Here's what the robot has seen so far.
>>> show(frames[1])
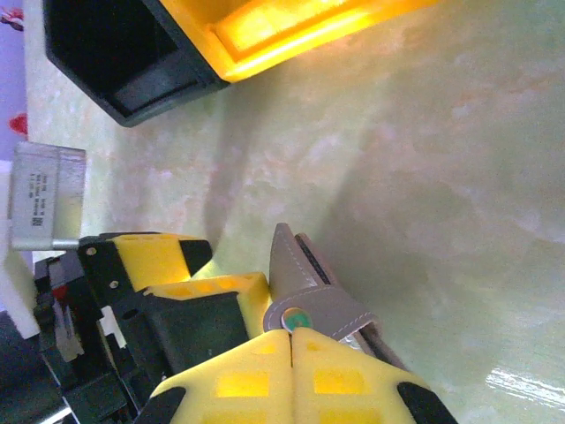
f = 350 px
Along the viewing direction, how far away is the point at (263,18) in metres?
0.150 meters

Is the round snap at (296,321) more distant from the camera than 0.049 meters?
yes

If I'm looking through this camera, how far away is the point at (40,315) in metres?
0.141 meters

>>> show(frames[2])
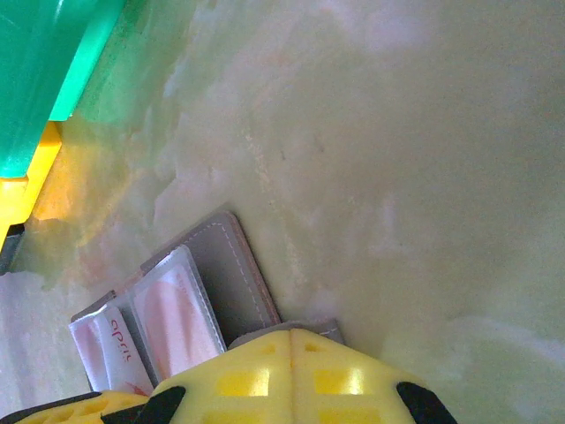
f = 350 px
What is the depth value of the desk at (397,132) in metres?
0.071 meters

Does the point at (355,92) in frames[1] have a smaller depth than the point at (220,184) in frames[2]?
no

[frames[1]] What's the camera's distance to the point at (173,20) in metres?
0.163 meters

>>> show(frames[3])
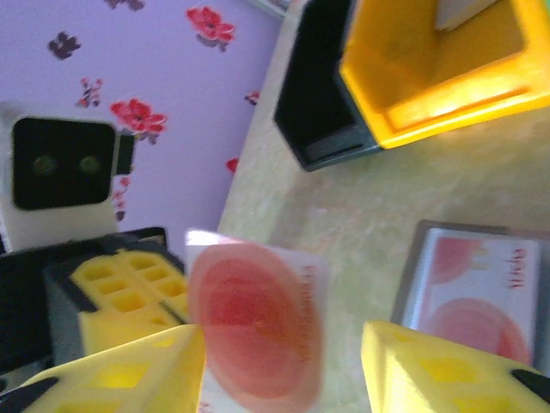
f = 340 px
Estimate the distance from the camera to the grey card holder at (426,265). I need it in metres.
0.208 meters

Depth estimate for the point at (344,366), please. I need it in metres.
0.260 meters

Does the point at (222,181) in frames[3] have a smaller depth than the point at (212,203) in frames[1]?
no

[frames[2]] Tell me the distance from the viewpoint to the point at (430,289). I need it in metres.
0.072 meters

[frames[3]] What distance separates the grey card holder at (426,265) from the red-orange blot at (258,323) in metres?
0.149 meters

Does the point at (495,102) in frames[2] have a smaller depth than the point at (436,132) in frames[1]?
yes

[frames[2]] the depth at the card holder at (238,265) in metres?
0.106 meters

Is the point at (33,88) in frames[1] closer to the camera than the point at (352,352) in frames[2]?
no

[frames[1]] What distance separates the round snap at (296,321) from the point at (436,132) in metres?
0.102 meters

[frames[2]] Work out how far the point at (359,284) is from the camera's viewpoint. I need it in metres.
0.082 meters

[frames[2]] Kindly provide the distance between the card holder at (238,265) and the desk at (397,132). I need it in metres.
0.061 meters

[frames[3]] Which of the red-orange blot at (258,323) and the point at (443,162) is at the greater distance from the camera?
the point at (443,162)

